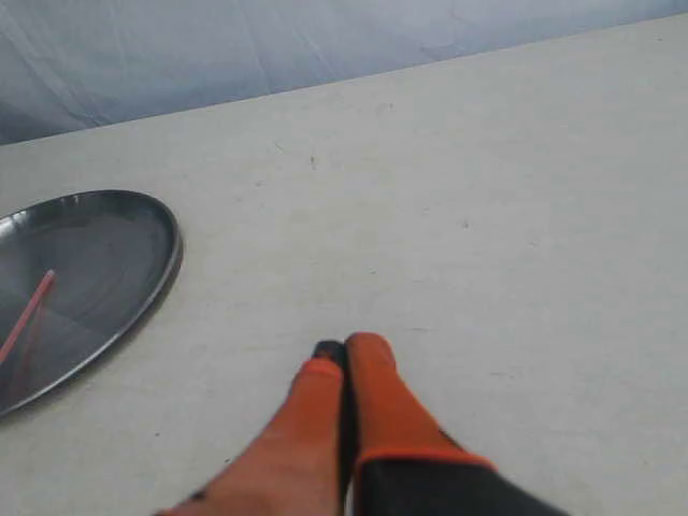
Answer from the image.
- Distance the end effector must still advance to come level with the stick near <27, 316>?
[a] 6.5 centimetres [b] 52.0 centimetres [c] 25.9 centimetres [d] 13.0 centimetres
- c
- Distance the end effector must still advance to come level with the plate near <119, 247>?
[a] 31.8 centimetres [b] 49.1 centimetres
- a
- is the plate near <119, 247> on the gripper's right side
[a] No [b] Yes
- a
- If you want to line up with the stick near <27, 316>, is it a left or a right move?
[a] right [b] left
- b
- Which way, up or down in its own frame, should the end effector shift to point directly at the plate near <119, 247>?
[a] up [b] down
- b
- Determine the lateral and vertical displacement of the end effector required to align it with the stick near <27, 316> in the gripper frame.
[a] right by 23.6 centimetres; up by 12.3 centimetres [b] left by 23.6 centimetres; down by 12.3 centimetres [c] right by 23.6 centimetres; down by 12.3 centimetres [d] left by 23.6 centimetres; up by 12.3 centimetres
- b
